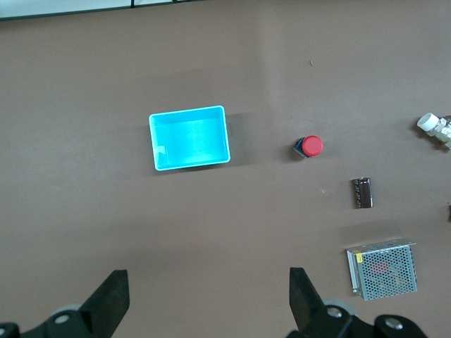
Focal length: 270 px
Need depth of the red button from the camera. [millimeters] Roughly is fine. 507mm.
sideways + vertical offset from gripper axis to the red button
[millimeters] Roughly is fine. 167mm to the right, then 84mm up.
